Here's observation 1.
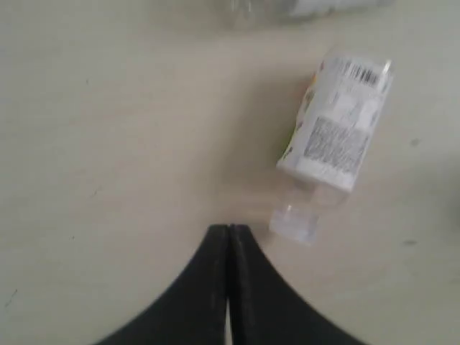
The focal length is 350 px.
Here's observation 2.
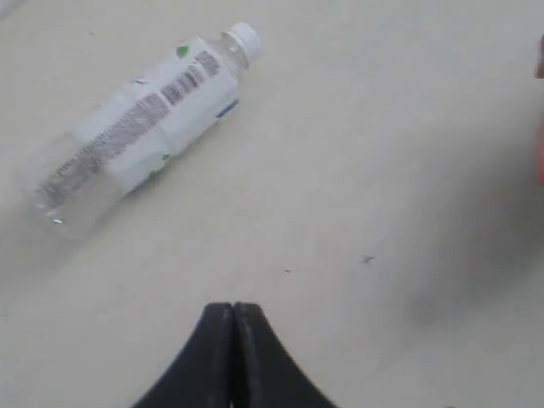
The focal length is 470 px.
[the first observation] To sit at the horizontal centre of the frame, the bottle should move left.
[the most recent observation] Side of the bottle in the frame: left.
